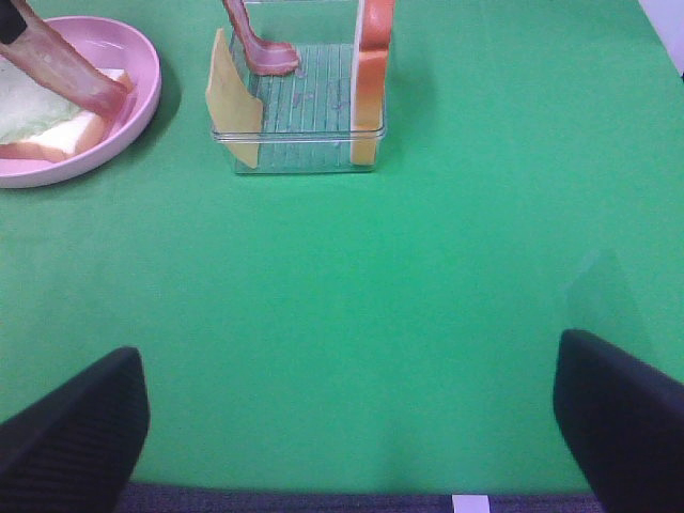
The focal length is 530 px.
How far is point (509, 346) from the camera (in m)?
0.339
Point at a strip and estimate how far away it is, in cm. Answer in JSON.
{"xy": [39, 52], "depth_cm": 39.3}
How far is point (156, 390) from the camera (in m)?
0.332
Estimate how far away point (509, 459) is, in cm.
30.2
